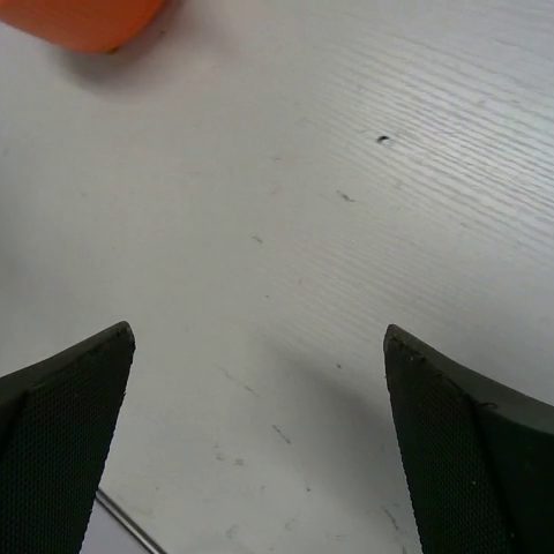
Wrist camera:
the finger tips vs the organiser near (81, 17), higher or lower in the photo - Lower
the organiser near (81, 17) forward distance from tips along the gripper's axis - 21.4 centimeters
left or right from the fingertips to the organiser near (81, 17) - Left
